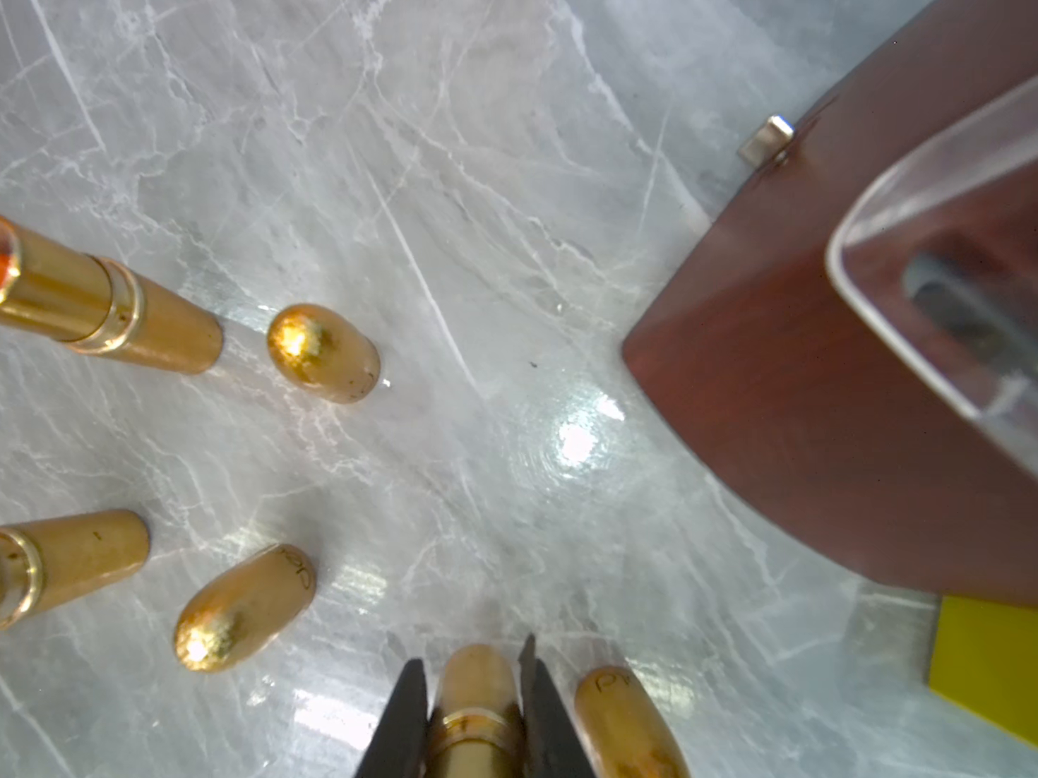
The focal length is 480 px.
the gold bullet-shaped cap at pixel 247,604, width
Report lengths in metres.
0.017 m

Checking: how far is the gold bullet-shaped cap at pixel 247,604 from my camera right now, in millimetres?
99 mm

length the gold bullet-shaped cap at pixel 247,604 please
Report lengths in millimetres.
36 mm

